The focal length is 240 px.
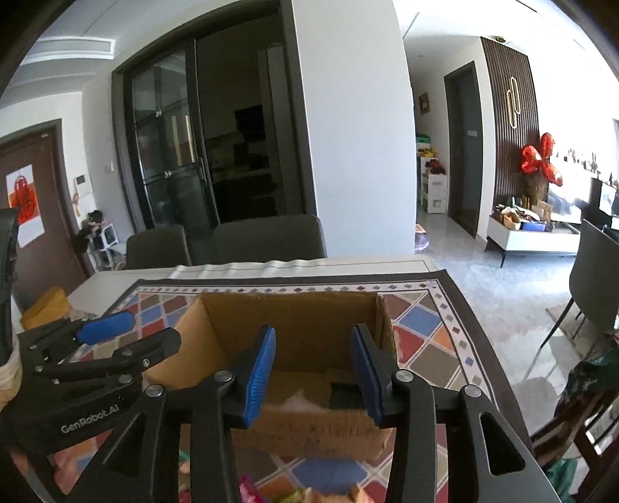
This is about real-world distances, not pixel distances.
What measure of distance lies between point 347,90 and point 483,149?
70.16 inches

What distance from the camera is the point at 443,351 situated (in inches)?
13.02

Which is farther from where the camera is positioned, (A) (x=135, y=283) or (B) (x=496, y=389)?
(A) (x=135, y=283)

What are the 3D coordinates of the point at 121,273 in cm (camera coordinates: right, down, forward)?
(-80.4, 2.7, 76.5)

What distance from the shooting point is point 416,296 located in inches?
18.50

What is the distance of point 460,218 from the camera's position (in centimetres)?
276.8

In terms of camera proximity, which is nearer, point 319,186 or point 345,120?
point 345,120

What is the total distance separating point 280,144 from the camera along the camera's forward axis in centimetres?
136.5

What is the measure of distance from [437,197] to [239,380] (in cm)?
359.1

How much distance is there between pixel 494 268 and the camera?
1733 millimetres

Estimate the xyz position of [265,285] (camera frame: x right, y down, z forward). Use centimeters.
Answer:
(-11.7, 4.6, 57.9)

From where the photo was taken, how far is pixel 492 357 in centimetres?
28.9

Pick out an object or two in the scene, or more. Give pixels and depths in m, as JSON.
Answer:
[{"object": "dark green packet", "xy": [342, 394], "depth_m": 0.284}]

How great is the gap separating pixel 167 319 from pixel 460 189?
352.5 centimetres

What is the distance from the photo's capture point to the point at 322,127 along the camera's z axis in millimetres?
1123

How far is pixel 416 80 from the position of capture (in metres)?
2.863

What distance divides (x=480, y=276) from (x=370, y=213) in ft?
3.988

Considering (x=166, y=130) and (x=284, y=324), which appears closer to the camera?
(x=284, y=324)
